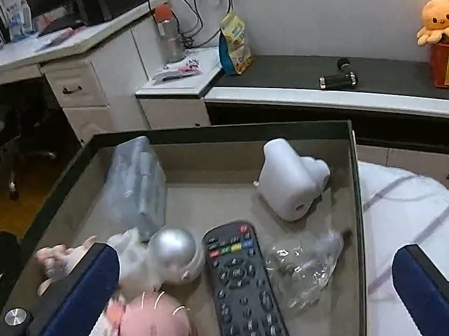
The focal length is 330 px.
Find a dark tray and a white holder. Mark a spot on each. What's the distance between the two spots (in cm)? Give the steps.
Dark tray: at (358, 268), depth ≈ 18.4 cm
White holder: at (291, 181), depth ≈ 25.0 cm
Difference in the image plane ≈ 6.0 cm
Depth difference = 25.0 − 18.4 = 6.6 cm
Distance = √(difference in the image plane² + depth difference²) = √(6.0² + 6.6²) = 8.9 cm
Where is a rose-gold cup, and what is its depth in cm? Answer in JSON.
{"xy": [153, 329], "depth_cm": 16.5}
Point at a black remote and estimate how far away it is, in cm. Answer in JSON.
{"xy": [252, 306], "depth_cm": 20.4}
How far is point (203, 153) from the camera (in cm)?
32.6
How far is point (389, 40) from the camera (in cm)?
112.1
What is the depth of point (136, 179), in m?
0.270
